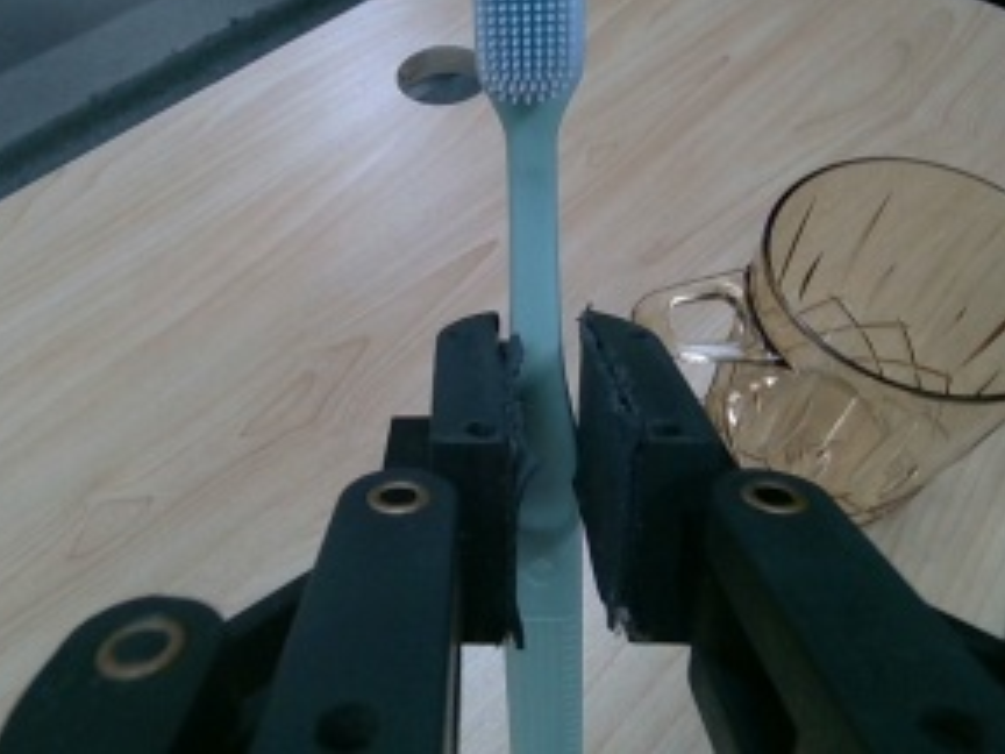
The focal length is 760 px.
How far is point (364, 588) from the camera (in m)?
0.060
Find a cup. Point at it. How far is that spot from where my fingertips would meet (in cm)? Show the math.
Where the fingertips would meet: at (529, 385), depth ≈ 11.4 cm
Cup: at (909, 298), depth ≈ 23.9 cm
Forward = object depth - fingertip depth = 23.9 - 11.4 = 12.5 cm
Right of the fingertips ≈ 13.1 cm
Down from the fingertips ≈ -1.9 cm
Total distance = sqrt(forward^2 + right^2 + down^2) = sqrt(12.5^2 + 13.1^2 + (-1.9)^2) = 18.2 cm
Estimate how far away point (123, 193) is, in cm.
35.9
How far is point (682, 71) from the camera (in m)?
0.393
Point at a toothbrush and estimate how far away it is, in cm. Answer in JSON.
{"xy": [539, 29], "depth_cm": 9.8}
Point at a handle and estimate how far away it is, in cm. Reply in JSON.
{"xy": [724, 287], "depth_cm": 20.7}
